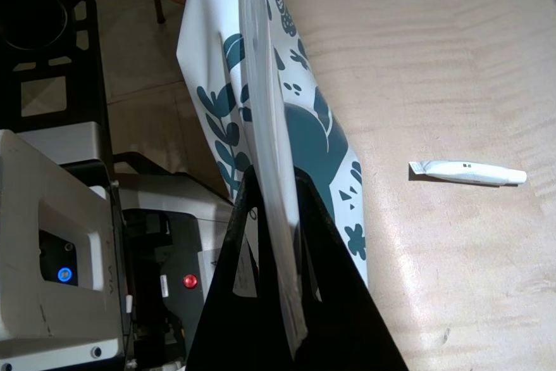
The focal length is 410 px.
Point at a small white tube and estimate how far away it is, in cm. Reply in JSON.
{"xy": [458, 171], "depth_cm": 27.2}
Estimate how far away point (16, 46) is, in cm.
53.7
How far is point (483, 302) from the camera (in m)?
0.258
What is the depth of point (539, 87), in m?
0.300
